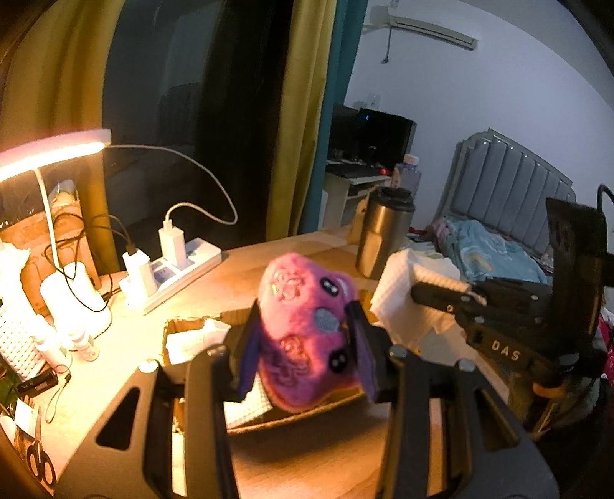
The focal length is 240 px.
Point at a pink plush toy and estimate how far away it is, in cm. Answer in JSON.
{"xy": [306, 361], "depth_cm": 8.9}
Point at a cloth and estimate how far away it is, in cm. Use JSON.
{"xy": [480, 253], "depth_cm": 114.9}
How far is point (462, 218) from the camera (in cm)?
175.2
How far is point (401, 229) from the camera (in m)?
0.386
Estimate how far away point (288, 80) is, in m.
0.700
